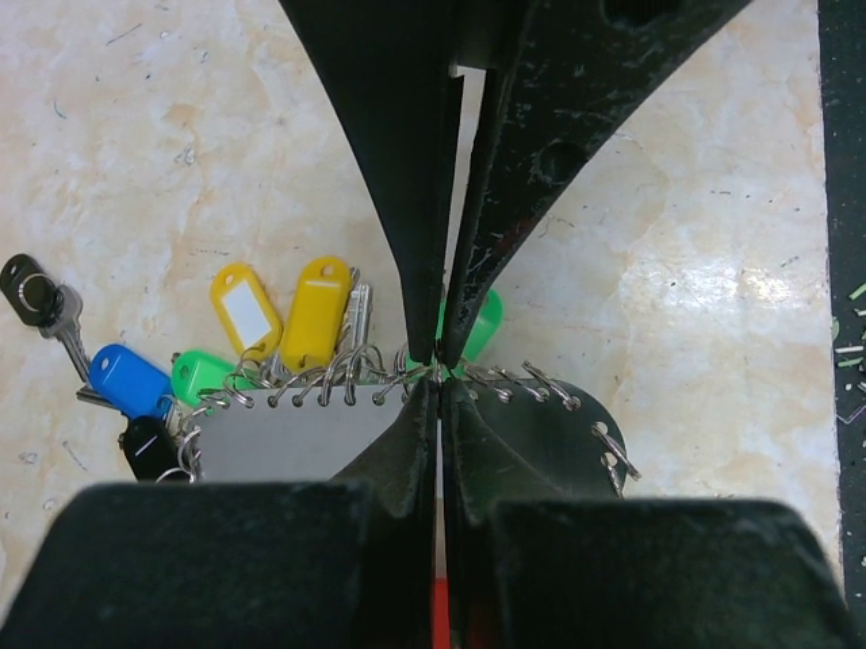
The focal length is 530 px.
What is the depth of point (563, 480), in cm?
14.1
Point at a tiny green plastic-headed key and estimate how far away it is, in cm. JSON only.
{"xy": [196, 371], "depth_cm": 21.5}
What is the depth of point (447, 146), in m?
0.09
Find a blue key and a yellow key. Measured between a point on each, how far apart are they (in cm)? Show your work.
Blue key: at (130, 381), depth ~ 22.2 cm
Yellow key: at (314, 323), depth ~ 20.1 cm
Offset across the image ~ 8.7 cm
Depth offset = 22.2 - 20.1 = 2.1 cm
Distance = sqrt(offset across the image**2 + depth offset**2) = sqrt(8.7**2 + 2.1**2) = 8.9 cm
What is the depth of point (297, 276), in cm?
22.1
